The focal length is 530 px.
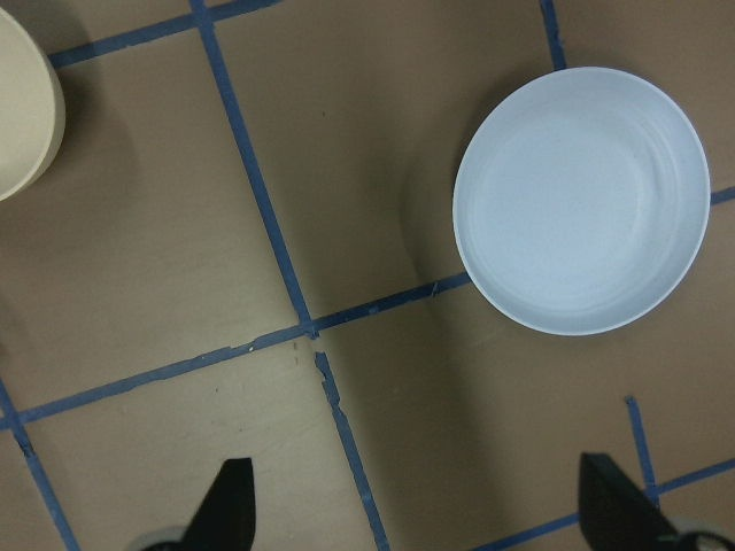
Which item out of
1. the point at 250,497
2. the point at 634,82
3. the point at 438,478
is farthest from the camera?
the point at 438,478

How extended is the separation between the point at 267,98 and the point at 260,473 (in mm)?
305

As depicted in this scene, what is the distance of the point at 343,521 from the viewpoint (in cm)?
46.1

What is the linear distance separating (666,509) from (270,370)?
0.381 m

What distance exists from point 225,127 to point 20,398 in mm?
271

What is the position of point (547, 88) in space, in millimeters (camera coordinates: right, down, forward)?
(132, -141, 402)

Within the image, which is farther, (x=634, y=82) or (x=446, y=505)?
(x=446, y=505)

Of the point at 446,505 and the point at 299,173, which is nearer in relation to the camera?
the point at 299,173

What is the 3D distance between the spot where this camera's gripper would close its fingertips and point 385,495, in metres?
0.328

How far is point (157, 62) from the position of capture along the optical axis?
39.0cm

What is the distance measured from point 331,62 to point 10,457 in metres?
0.406

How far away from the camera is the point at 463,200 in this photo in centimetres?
41.3

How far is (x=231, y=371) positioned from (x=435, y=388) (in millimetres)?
170

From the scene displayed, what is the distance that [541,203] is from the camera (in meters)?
0.426

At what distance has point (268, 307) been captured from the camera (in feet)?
1.396

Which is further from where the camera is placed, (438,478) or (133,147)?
(438,478)

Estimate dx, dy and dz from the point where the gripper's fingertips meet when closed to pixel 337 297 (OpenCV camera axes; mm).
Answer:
(-41, -40, 268)

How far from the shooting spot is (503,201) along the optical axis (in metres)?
0.424

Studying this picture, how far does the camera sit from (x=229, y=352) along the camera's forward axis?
0.429 meters

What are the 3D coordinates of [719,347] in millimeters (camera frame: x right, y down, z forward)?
(302, 63, 461)

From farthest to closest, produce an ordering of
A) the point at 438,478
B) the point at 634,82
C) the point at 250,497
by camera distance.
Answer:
the point at 438,478, the point at 634,82, the point at 250,497

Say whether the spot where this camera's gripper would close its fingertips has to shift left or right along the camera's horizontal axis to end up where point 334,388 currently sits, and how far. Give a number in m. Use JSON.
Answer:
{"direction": "left", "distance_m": 0.043}

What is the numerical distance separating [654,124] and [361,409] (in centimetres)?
32.6

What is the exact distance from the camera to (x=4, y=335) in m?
0.413

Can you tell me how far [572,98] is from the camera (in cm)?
40.9

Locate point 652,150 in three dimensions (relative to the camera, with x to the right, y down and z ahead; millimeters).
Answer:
(223, -99, 422)

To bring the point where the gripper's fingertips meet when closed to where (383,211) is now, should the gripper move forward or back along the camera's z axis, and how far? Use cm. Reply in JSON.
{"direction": "forward", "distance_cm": 26.0}
